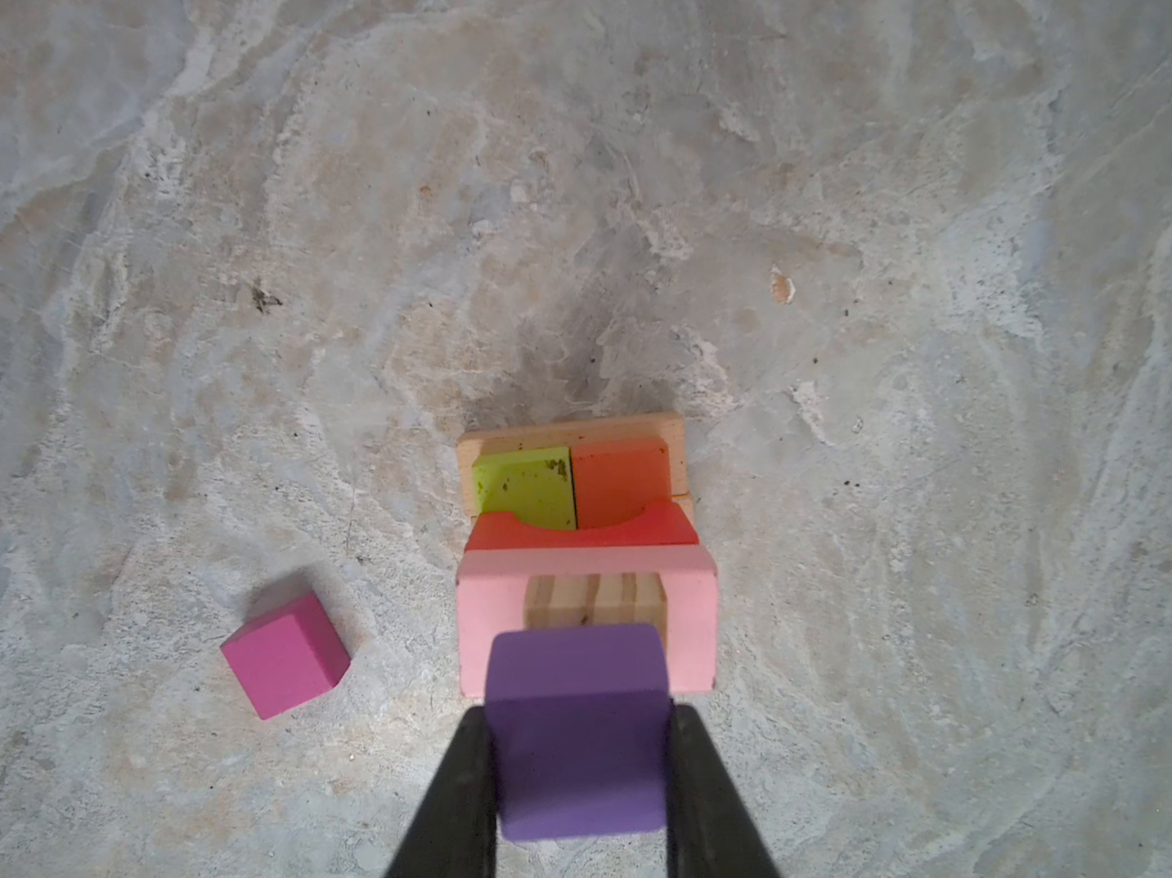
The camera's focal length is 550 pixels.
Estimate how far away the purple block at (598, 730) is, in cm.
8.6
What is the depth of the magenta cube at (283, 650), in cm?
18.1
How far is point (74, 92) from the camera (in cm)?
17.5
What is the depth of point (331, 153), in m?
0.18
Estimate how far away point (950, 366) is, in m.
0.19
